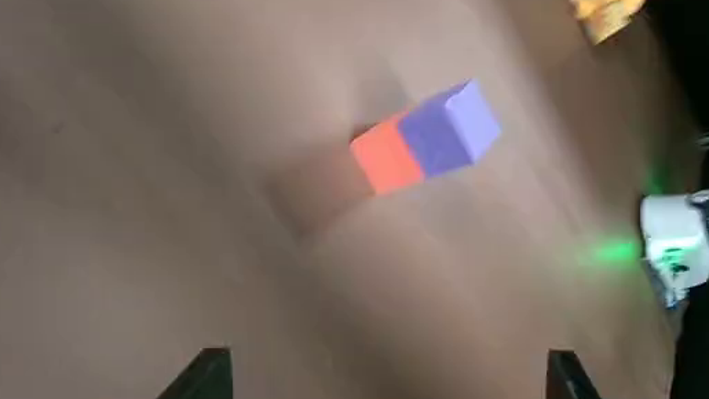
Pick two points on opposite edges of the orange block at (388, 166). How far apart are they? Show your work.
Actual span ≈ 6.6 cm
Opposite edges: (374, 126), (397, 189)
Apparent span = sqrt((397 - 374)^2 + (189 - 126)^2) = 67 px
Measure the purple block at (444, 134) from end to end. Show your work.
Actual span ≈ 8.2 cm
Opposite edges: (412, 151), (490, 111)
Apparent span = sqrt((490 - 412)^2 + (151 - 111)^2) = 88 px
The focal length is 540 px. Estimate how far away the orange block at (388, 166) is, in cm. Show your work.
Distance from the camera = focal length * actual span / apparent span = 540 * 6.6 / 67 = 53.2 cm
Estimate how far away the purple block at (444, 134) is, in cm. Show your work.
Distance from the camera = focal length * actual span / apparent span = 540 * 8.2 / 88 = 50.3 cm
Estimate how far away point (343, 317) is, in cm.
47.5
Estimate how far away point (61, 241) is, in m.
0.328
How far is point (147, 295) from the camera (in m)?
0.358
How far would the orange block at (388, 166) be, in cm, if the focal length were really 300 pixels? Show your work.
Distance from the camera = focal length * actual span / apparent span = 300 * 6.6 / 67 = 29.6 cm
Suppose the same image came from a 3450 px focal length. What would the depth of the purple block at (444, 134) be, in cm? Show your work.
Distance from the camera = focal length * actual span / apparent span = 3450 * 8.2 / 88 = 321.5 cm
